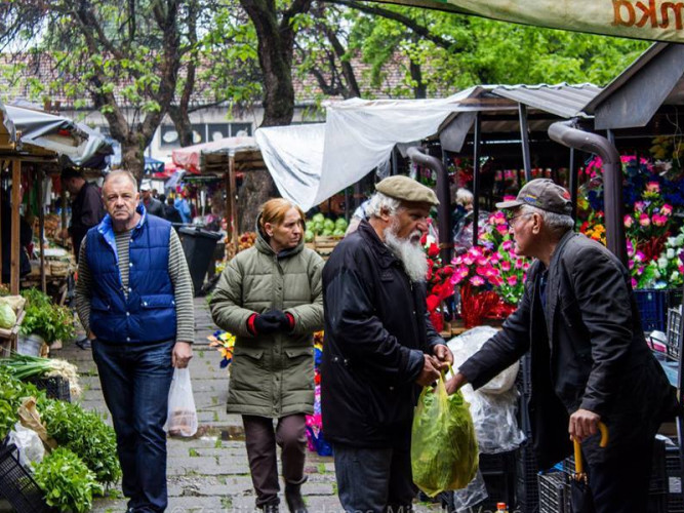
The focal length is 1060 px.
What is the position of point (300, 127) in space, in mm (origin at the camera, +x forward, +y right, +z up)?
(14400, -556, 1743)

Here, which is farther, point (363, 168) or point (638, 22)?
point (363, 168)

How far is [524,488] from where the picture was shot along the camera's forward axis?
5.81 meters

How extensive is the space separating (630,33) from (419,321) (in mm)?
1660

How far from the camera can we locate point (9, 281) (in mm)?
11775

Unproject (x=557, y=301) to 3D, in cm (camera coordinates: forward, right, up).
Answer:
(426, 86, -18)

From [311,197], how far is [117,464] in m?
6.07

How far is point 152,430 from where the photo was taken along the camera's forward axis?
18.8ft

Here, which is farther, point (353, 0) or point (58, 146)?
point (353, 0)

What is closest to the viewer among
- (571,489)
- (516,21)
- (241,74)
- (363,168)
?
(516,21)

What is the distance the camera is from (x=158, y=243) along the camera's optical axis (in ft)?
19.3

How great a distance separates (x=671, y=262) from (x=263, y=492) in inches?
114

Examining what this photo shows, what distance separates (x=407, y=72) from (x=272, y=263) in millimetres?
18386

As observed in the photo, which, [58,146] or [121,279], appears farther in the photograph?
[58,146]

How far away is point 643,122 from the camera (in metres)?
5.44

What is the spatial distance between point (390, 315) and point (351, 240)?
0.37 meters

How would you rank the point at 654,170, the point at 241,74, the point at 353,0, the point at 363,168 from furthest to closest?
the point at 241,74 → the point at 353,0 → the point at 363,168 → the point at 654,170

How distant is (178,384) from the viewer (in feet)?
19.4

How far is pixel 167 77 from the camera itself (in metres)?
22.8

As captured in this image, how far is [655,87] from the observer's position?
17.3ft

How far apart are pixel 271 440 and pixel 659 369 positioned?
7.65 ft

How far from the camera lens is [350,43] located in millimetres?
24515

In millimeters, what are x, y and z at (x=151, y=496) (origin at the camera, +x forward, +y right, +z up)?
(5749, -1031, -1294)
